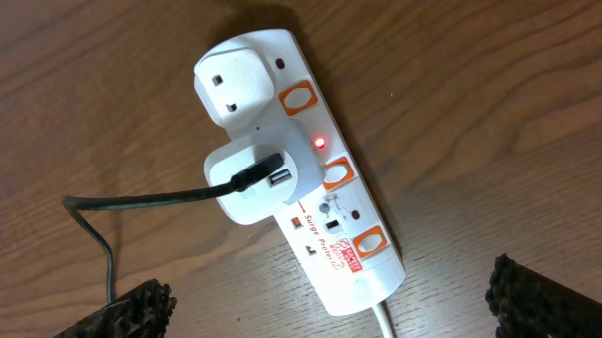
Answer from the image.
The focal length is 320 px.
- fingertip plane to the white adapter near (242, 204) (cm): 9.6
- left or right the white adapter near (242, 204): left
- end effector lateral offset to the socket near (343, 224) (cm; use signs: + is right): +1.8
